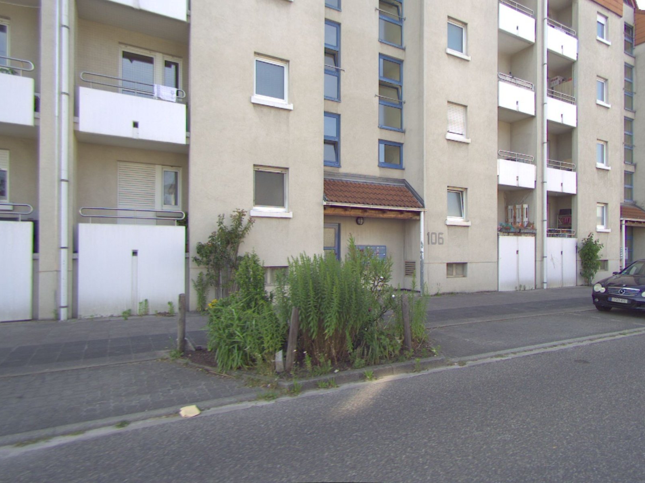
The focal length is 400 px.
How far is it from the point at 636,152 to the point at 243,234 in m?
22.0

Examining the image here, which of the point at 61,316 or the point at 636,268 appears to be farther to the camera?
the point at 636,268

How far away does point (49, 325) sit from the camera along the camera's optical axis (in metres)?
8.00

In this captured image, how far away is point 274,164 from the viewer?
34.0 feet

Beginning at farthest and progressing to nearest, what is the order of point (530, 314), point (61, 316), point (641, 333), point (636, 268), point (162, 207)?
point (636, 268), point (162, 207), point (530, 314), point (61, 316), point (641, 333)

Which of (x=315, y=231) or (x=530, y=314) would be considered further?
(x=315, y=231)

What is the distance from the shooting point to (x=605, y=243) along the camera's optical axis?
17.8 meters

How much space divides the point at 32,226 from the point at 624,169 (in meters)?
25.6

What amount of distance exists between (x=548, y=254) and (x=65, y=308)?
16260 millimetres

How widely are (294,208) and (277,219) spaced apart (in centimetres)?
54

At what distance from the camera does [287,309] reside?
4.99 meters

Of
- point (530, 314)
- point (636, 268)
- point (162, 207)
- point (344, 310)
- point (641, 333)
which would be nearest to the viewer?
point (344, 310)

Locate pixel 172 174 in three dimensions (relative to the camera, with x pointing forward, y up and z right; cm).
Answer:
(1056, 167, -389)

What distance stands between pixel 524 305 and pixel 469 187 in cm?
483

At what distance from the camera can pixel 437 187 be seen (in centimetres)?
1298

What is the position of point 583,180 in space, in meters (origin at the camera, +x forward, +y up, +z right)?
(16.93, 2.57, 11.47)

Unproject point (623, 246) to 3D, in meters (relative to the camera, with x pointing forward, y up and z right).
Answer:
(19.91, -0.25, 15.63)

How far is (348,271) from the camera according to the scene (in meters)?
5.72

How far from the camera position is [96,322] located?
8.34 metres

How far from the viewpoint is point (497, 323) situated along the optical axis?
8.10m

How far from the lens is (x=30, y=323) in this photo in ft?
26.3

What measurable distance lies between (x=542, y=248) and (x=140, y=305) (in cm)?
1437

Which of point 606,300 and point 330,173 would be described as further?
point 330,173
